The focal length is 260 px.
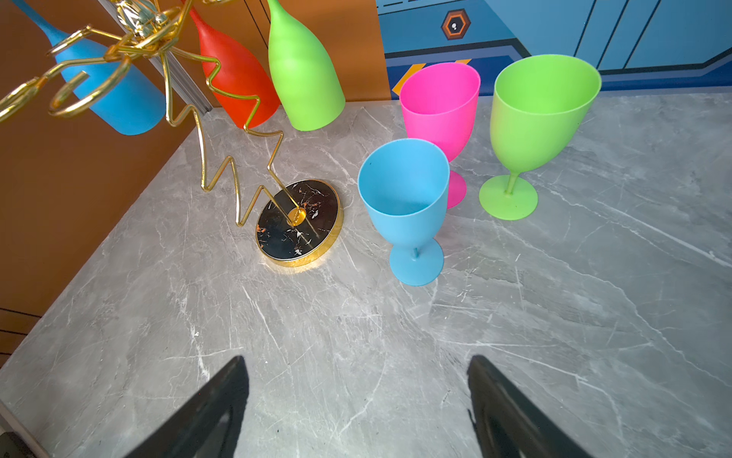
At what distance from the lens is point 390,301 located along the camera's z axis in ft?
1.122

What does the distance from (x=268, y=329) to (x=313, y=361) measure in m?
0.084

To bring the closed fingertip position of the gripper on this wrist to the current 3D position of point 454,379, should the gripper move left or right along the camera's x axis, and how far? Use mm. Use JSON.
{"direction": "right", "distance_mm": 107}

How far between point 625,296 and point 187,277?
0.624 meters

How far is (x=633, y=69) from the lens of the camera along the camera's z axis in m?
0.411

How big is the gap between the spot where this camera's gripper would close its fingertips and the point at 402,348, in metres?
0.241

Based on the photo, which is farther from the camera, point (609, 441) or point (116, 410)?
point (116, 410)

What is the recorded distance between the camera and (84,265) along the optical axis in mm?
563

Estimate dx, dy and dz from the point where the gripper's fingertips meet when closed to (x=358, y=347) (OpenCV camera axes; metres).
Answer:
(0.002, 0.098, 0.230)

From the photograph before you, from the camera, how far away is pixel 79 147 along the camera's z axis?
1.884 feet

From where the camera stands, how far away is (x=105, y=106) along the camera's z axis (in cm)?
28.8

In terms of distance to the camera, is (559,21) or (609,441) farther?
(559,21)

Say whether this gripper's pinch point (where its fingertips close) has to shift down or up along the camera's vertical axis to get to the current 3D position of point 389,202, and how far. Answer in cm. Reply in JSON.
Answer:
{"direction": "up", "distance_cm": 7.0}

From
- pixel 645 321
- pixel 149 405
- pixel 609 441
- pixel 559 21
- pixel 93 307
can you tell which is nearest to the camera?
pixel 609 441

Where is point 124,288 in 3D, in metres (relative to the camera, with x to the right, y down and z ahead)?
(-0.448, 0.120, 0.493)

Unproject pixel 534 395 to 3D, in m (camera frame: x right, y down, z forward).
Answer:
(0.177, 0.163, 0.256)

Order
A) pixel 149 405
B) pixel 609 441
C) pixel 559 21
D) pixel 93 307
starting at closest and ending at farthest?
1. pixel 609 441
2. pixel 149 405
3. pixel 559 21
4. pixel 93 307

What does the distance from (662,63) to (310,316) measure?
0.642m

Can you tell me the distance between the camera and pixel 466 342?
29.5 cm

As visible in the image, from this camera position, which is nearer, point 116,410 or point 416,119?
point 416,119

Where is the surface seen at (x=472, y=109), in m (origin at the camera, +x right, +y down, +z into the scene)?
(0.119, -0.108, 0.264)

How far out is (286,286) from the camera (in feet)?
1.302

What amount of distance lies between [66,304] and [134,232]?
6.67 inches

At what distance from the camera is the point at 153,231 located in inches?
21.93

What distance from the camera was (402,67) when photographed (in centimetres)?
53.1

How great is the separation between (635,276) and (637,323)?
0.164 ft

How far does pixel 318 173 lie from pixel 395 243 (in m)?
0.296
